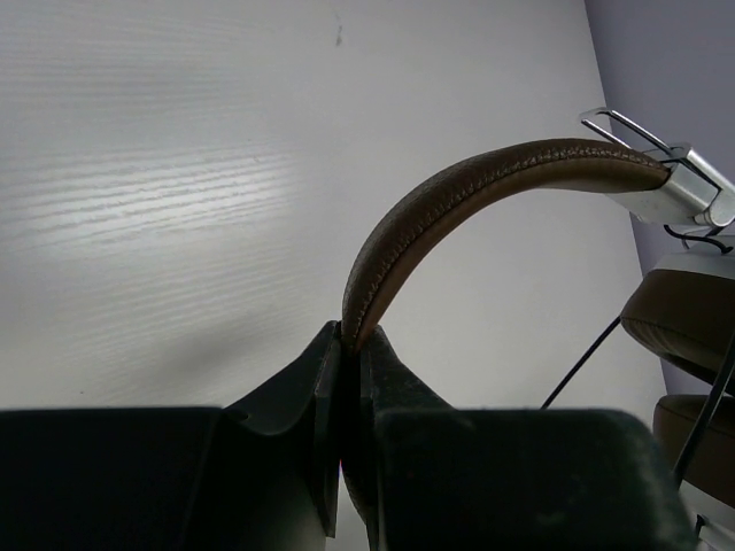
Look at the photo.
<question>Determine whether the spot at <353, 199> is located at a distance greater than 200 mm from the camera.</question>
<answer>Yes</answer>
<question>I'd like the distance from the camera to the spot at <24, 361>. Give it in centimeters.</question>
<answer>Somewhere near 20.2 cm.</answer>
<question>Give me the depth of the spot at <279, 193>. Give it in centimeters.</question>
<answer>Estimated at 29.0 cm.</answer>
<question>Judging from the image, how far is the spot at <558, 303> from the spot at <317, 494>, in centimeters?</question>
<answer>I get 46.8 cm.</answer>
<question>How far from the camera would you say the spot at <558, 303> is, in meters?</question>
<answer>Approximately 0.489 m.</answer>
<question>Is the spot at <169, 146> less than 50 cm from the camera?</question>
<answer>Yes</answer>
